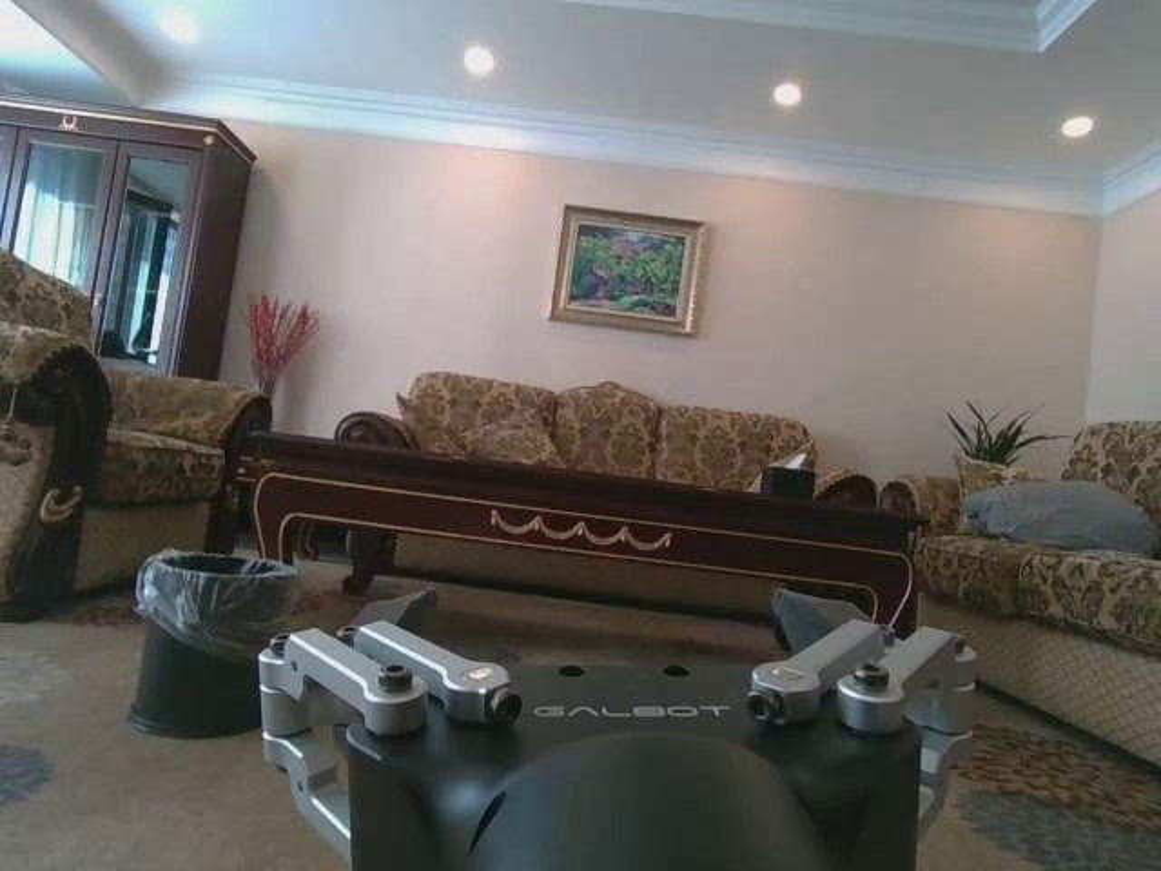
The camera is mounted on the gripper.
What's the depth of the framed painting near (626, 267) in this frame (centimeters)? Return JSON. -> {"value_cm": 395.8}
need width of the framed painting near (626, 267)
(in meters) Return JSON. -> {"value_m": 0.796}
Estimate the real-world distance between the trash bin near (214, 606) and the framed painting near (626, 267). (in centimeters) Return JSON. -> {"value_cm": 321.2}
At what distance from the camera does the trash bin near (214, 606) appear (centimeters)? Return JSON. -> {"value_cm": 112.9}
